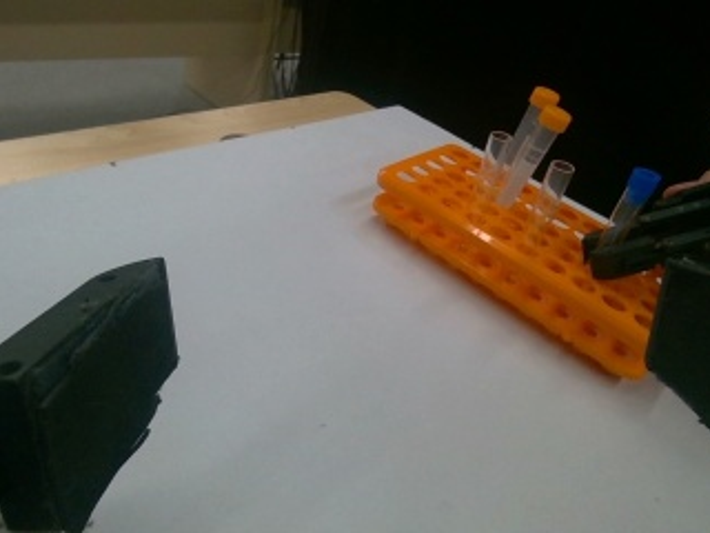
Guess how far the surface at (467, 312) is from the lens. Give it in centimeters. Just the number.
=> 35.4
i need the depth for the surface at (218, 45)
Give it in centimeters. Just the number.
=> 167.8
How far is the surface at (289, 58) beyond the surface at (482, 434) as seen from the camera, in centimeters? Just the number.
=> 150.0
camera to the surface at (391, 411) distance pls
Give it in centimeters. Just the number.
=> 27.2
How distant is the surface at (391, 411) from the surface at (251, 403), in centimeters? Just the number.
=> 7.8
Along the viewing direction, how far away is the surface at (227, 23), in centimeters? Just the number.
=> 164.9
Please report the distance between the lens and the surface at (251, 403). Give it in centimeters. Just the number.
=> 25.6
